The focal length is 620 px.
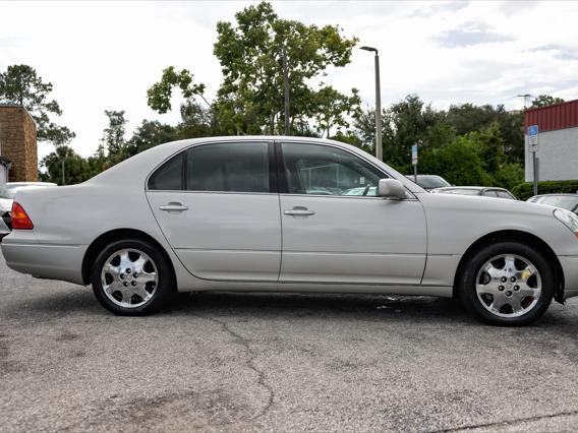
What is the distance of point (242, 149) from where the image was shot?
18.0 feet

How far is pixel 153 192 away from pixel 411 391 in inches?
116

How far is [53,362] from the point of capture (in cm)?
395

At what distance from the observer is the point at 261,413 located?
311 cm

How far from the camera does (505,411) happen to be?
3.15m

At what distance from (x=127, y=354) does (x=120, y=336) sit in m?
0.51

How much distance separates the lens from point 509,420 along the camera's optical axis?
303 centimetres

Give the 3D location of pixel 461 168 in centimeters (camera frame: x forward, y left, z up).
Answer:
(3238, -900, 252)

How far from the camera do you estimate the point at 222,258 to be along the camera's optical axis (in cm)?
527

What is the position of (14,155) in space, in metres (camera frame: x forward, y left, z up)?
(32.56, 14.32, 3.22)

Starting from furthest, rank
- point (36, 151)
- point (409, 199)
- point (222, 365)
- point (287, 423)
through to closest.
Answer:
1. point (36, 151)
2. point (409, 199)
3. point (222, 365)
4. point (287, 423)

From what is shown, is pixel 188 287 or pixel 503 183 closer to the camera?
pixel 188 287

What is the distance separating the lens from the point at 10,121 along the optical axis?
32.4 metres

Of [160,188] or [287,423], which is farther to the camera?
[160,188]

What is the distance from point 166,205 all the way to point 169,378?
2038 millimetres

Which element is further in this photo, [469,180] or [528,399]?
[469,180]

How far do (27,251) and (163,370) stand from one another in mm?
2337

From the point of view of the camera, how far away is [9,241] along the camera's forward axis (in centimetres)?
551

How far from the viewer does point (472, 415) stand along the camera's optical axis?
10.1 ft

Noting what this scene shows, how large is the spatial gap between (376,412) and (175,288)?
2.75 meters

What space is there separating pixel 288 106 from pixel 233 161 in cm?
2529

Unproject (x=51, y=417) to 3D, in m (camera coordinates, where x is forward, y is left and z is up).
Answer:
(3.01, 1.15, -0.97)

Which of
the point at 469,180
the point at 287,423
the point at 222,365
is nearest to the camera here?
the point at 287,423
